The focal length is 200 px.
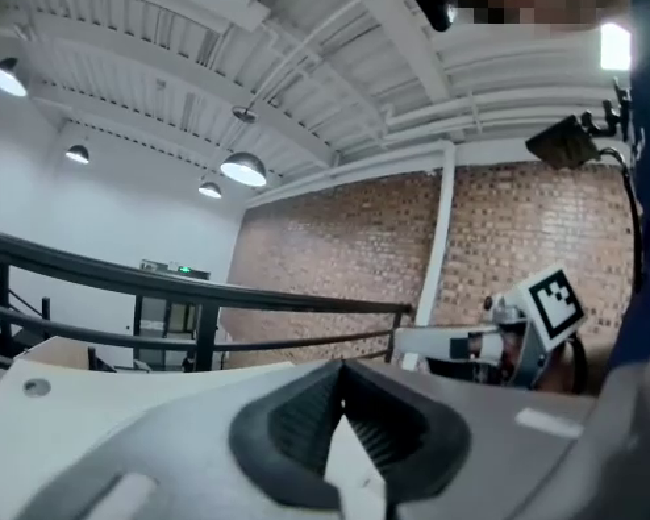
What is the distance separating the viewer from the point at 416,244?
1.711 metres

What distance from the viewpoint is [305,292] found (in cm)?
266.6

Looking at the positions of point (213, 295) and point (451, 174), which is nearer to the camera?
point (213, 295)

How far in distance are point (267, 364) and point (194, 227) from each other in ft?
12.304

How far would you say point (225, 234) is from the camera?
499.3 centimetres

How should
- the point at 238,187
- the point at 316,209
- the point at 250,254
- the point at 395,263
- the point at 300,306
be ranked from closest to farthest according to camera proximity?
the point at 300,306 → the point at 395,263 → the point at 316,209 → the point at 250,254 → the point at 238,187

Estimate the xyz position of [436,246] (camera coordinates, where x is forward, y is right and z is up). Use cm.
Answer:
(143.7, 87.8, 10.5)

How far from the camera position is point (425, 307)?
1.405m

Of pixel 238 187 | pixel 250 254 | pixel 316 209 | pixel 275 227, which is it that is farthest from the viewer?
pixel 238 187

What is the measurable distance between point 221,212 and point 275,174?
6.212ft

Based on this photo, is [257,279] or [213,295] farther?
[257,279]

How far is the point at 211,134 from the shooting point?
2943mm

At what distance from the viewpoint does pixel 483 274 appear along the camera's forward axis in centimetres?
123.6

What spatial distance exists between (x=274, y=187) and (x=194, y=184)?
2153 millimetres

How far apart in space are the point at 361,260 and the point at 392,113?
4.953ft

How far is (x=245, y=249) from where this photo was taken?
4.586 metres

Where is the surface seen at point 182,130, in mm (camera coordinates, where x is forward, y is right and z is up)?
(2804, -2619, 2358)

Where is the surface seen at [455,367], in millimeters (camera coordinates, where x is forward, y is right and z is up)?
(156, 126, -105)

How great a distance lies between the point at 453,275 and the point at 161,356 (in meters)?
5.835

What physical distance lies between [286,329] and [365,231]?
177.4cm

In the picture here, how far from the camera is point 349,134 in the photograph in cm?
236.4

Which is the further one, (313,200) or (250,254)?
(250,254)

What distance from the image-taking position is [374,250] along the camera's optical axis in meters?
2.029
